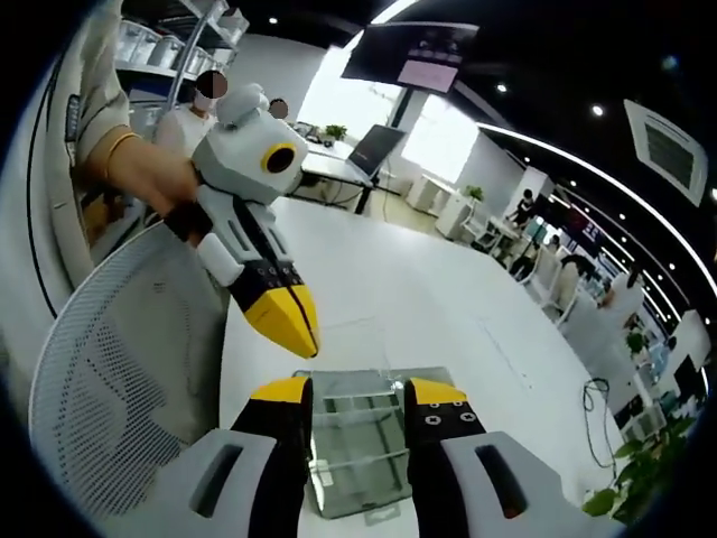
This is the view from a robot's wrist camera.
The camera depth at the spot at pixel [511, 411] is 32.8 cm.
From the camera's viewpoint, the closer of the box at [360, 460] and the spot at pixel [380, 419] is the box at [360, 460].
Looking through the camera, the spot at pixel [413, 211] is about 447.1 cm away.
The range from the camera to the spot at pixel [542, 391] is 40.1 cm.
Comparing the spot at pixel [519, 315] and the spot at pixel [214, 348], the smaller distance from the camera belongs to the spot at pixel [214, 348].
The spot at pixel [167, 231] has a depth from the camera of 18.8 cm.
